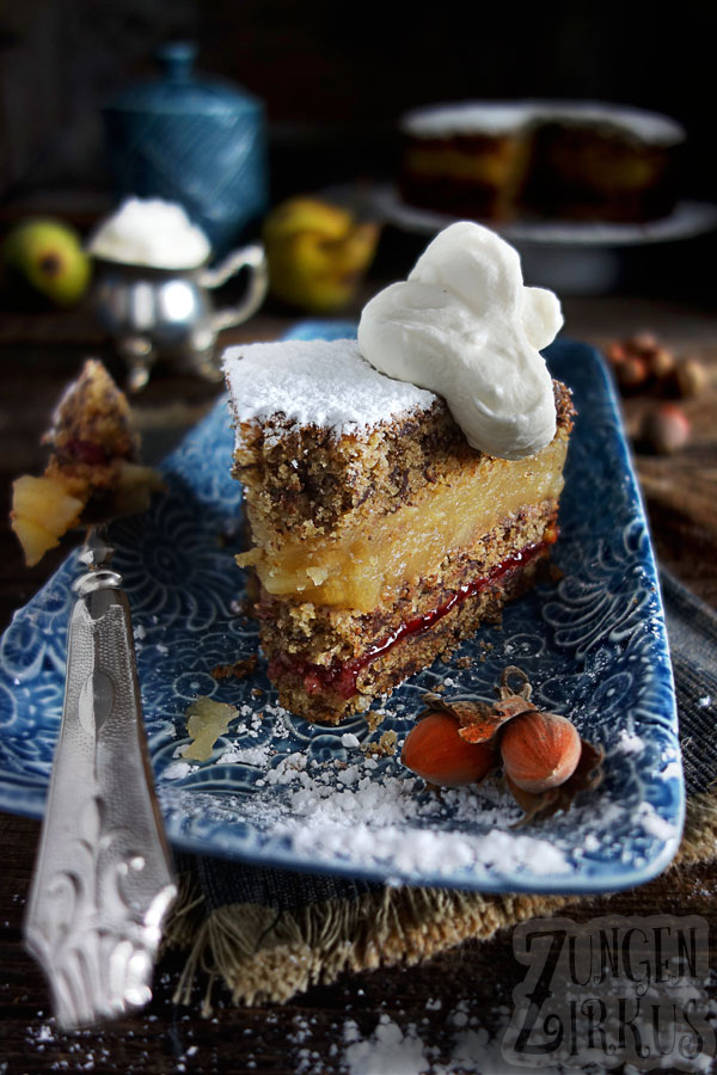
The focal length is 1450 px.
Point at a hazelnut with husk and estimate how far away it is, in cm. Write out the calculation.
Position in the image: (507, 737)
Opposite edges: (414, 728), (600, 768)
Size in pixels = √((600 − 414)² + (768 − 728)²) = 190 px
Real size ≈ 4.1 cm
Depth = focal length × real size / size in pixels = 1450 × 4.1 / 190 = 31.3 cm
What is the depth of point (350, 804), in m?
0.311
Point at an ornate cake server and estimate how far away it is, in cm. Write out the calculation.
Position in the image: (100, 821)
Opposite edges: (97, 1021), (100, 527)
Size in pixels = √((100 − 97)² + (1021 − 527)²) = 494 px
Real size ≈ 9.5 cm
Depth = focal length × real size / size in pixels = 1450 × 9.5 / 494 = 27.9 cm
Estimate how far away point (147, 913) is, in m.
0.272
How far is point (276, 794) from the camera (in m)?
0.317
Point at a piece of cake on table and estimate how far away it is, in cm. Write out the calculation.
Position in the image: (400, 473)
Opposite edges: (304, 713), (494, 237)
Size in pixels = √((494 − 304)² + (713 − 237)²) = 513 px
Real size ≈ 12.0 cm
Depth = focal length × real size / size in pixels = 1450 × 12.0 / 513 = 33.9 cm
